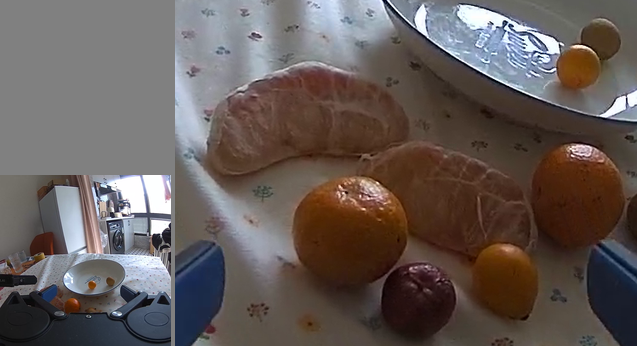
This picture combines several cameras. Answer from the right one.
What's the camera's distance to the dark red fruit at (418, 299)? A rough figure will do. 20 cm
Please report the distance between the lens and the small kumquat at (506, 281). A rough figure will do. 22 cm
Could you tell me whether the dark red fruit at (418, 299) would fit into a gap 5 cm wide? Yes or no? Yes
1 cm wide hole, the small kumquat at (506, 281) pass or not
Yes or no? No
